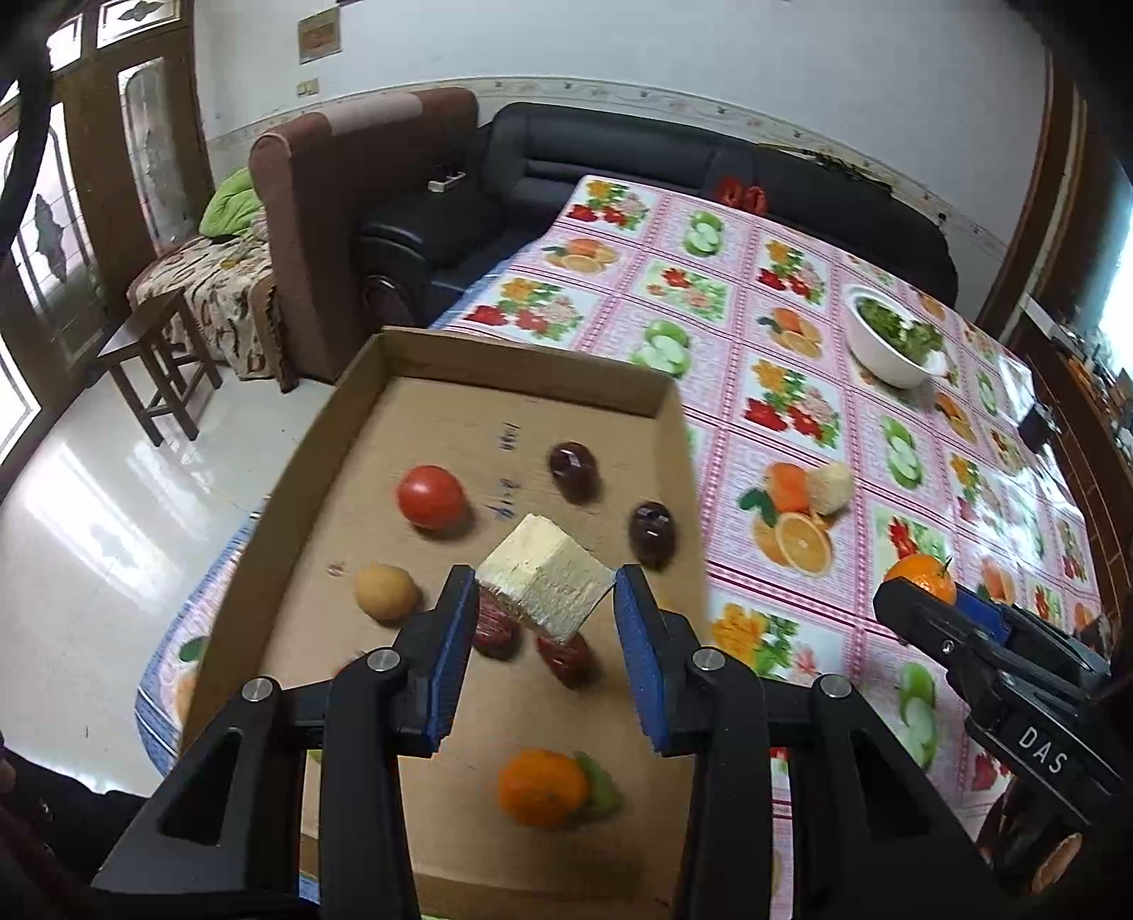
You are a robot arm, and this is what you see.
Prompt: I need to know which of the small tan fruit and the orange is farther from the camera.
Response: the small tan fruit

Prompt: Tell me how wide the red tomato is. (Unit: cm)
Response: 3.3 cm

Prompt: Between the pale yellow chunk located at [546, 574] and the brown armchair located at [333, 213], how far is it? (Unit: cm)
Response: 134.1 cm

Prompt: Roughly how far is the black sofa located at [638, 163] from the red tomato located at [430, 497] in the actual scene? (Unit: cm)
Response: 147.6 cm

